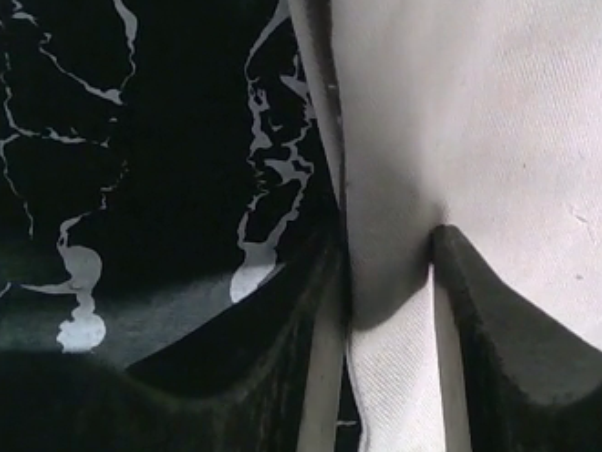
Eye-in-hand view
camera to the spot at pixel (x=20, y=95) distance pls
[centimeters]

About 11.7 cm

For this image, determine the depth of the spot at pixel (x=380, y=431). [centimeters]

About 18.3 cm

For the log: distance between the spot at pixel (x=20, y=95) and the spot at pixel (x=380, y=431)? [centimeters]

About 11.6 cm

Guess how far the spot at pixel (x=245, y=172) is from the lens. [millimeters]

About 137 mm

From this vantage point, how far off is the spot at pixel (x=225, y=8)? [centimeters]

About 11.8 cm

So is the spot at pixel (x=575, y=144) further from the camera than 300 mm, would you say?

No

